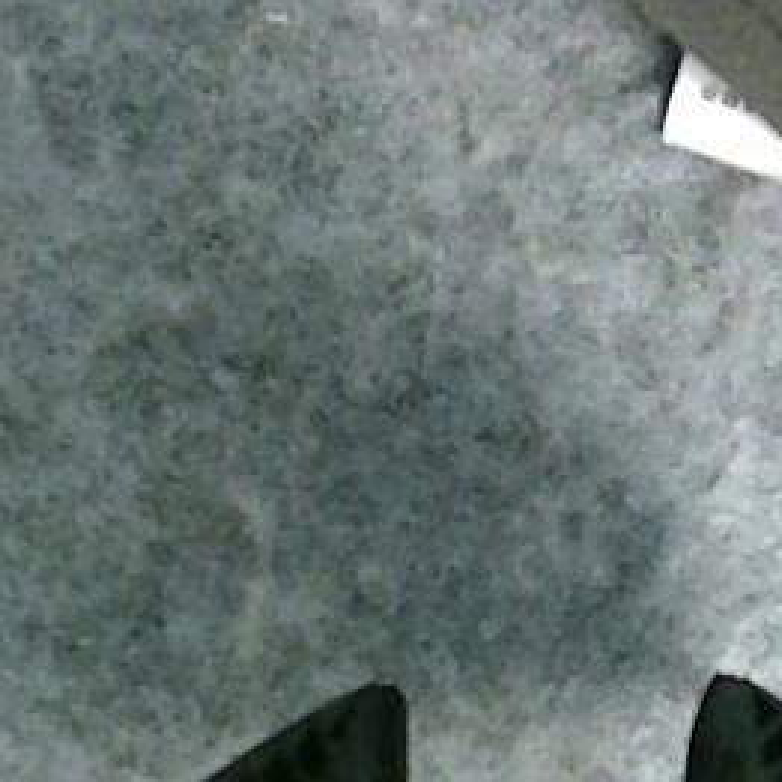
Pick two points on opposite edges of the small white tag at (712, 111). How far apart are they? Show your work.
Physical span ≈ 1.2 cm
Edge pixels: (667, 97), (780, 134)
Span in the image = √((780 - 667)² + (134 - 97)²) = 119 px
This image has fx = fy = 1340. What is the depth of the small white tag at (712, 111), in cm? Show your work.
Distance from the camera = focal length × physical span / span in the image = 1340 × 1.2 / 119 = 13.5 cm
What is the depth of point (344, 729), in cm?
11.2
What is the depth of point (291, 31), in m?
0.138
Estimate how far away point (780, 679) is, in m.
0.137
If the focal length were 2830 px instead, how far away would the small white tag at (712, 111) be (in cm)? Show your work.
Distance from the camera = focal length × physical span / span in the image = 2830 × 1.2 / 119 = 28.5 cm
